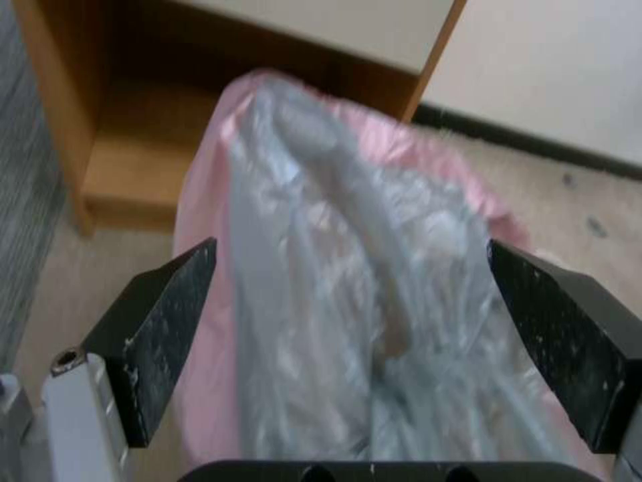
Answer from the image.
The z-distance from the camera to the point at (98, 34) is 42.1 centimeters.
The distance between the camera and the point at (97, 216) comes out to 42.8 centimeters.
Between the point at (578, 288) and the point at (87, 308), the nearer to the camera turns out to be the point at (578, 288).
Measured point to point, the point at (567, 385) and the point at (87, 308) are 47.8 centimeters apart.
